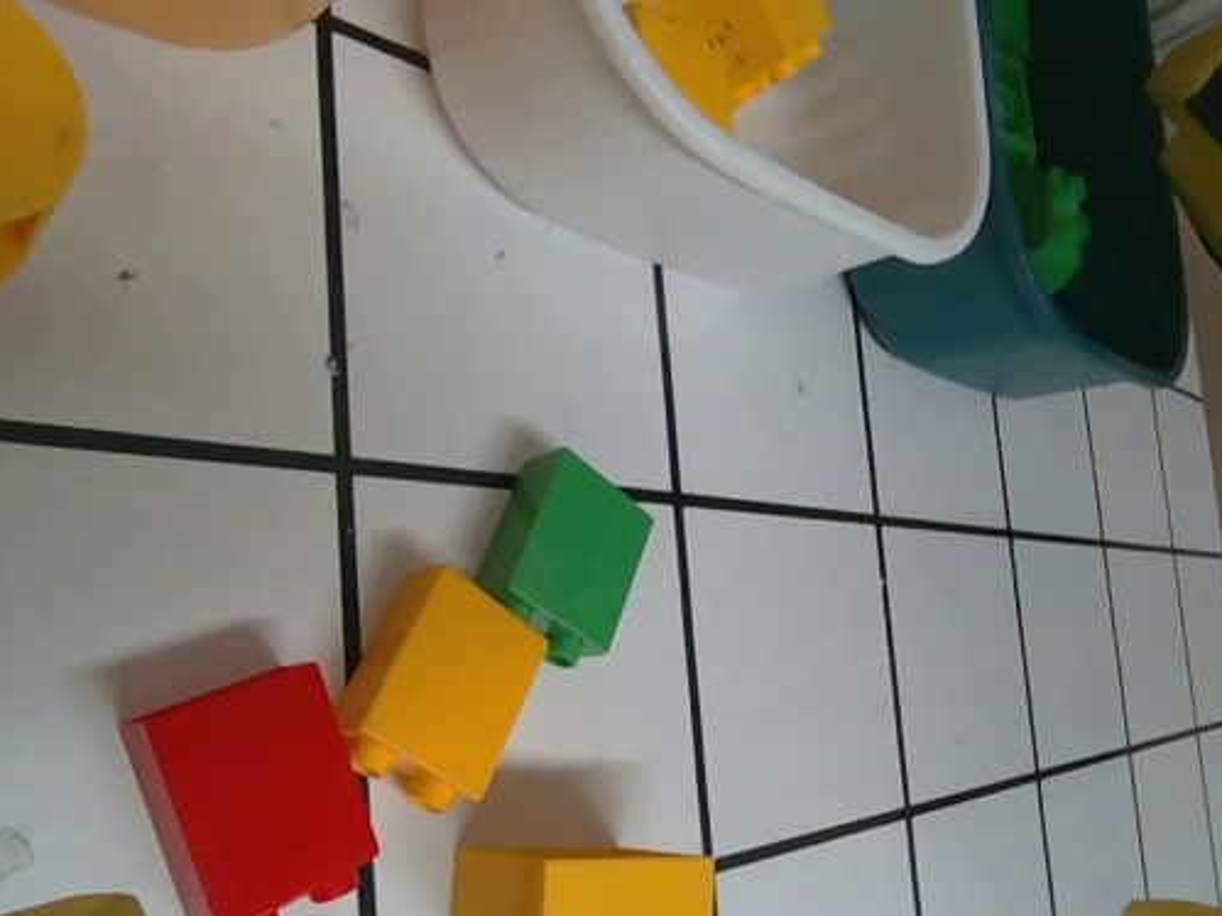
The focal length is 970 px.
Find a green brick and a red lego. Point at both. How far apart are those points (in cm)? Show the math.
Green brick: at (564, 552), depth ≈ 21.9 cm
Red lego: at (255, 797), depth ≈ 16.6 cm
Offset across the image ≈ 6.7 cm
Depth offset = 21.9 - 16.6 = 5.3 cm
Distance = √(offset across the image² + depth offset²) = √(6.7² + 5.3²) = 8.5 cm
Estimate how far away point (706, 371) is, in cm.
28.3
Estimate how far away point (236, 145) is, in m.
0.193
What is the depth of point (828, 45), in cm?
31.1
